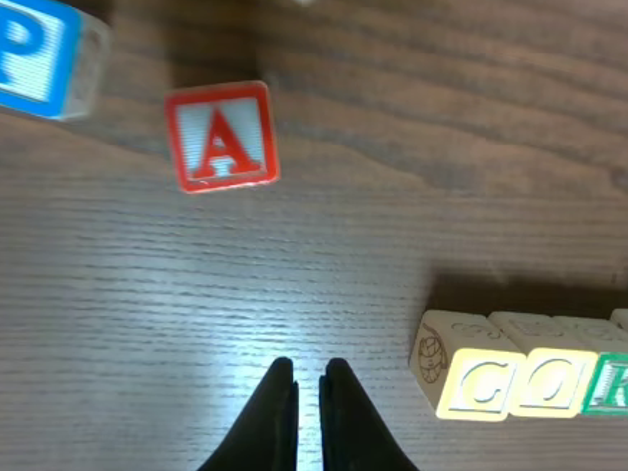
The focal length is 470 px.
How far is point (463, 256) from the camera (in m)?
0.190
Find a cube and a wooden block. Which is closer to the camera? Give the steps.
Cube: at (25, 48), depth ≈ 12.0 cm
Wooden block: at (555, 375), depth ≈ 17.6 cm
Compare the depths: 12.0 < 17.6
Closer to the camera: cube
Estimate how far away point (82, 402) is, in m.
0.183
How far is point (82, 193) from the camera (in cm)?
16.1
